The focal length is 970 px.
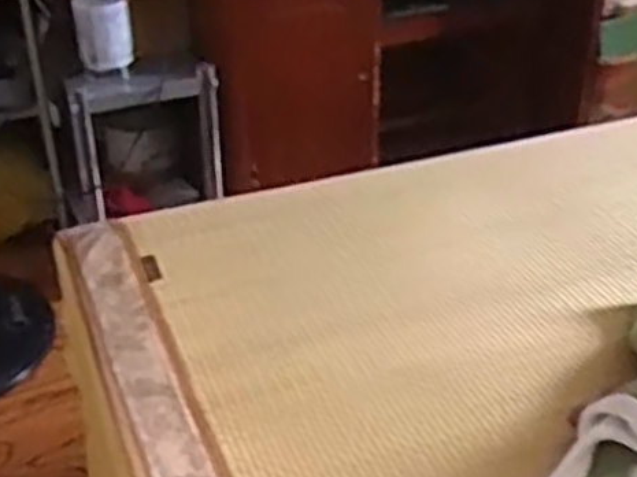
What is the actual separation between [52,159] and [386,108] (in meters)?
0.580

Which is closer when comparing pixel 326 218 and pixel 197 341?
pixel 197 341

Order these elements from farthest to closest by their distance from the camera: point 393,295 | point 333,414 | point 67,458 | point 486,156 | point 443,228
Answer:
point 67,458, point 486,156, point 443,228, point 393,295, point 333,414

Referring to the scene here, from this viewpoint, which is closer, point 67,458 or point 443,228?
point 443,228

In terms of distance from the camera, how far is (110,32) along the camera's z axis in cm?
145.3

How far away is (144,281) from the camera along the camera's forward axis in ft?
2.705

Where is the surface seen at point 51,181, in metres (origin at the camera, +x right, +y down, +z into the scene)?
(-0.461, -0.098, 1.663)

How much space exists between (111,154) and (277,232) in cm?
76.1

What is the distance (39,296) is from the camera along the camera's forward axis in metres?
1.513

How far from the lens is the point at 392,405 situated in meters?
0.706

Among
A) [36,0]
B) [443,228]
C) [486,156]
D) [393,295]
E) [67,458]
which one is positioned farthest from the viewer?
[36,0]

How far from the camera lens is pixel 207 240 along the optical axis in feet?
2.894

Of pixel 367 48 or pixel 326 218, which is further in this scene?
pixel 367 48

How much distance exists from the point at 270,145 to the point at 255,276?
2.618 feet

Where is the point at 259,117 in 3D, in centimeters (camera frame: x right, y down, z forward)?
(-9.7, -19.7, 159.5)

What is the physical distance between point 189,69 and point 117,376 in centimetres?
88.9

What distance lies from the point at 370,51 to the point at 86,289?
0.940 meters

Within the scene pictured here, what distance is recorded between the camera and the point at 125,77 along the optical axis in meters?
1.506

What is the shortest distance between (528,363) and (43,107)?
1126 mm

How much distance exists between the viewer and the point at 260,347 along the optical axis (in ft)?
2.478

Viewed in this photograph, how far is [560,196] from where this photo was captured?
3.066ft

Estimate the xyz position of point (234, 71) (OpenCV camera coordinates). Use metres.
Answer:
(-0.133, -0.264, 1.554)

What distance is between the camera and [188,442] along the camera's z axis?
665mm
